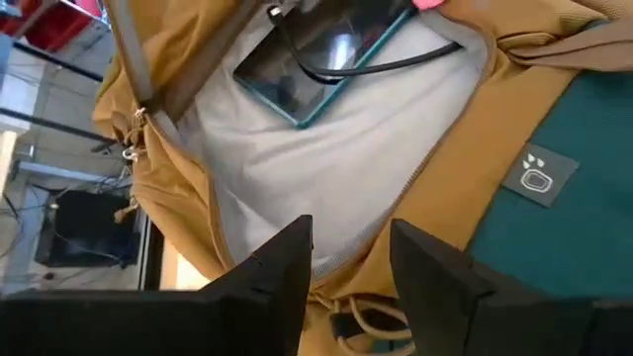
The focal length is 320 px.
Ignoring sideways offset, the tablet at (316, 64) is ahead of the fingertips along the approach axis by 7.4 in.
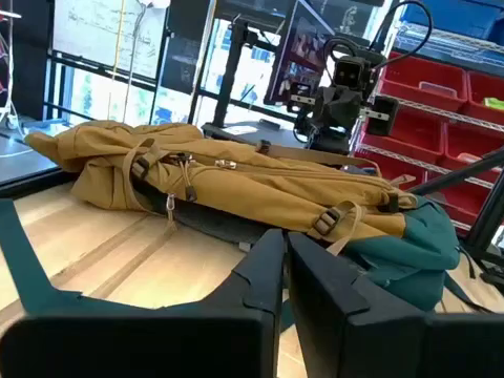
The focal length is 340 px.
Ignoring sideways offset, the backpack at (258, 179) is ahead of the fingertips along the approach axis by 12.7 in.
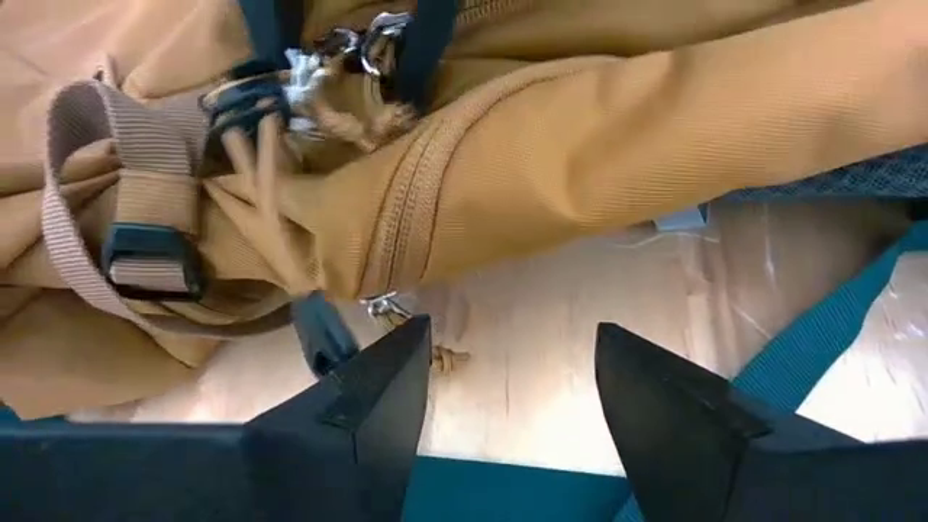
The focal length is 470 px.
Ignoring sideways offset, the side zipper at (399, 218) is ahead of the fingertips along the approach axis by 0.5 in.
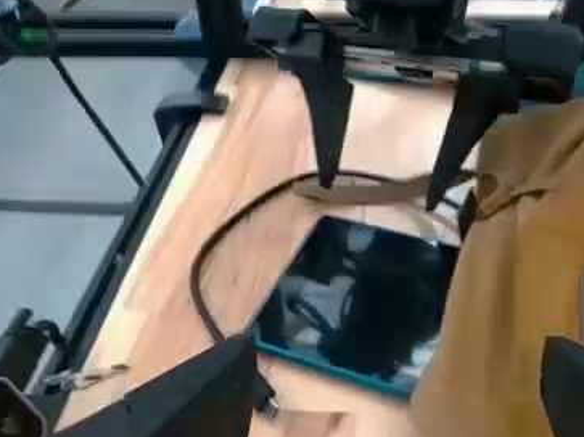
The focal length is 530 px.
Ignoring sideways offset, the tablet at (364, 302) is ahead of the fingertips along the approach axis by 6.9 in.
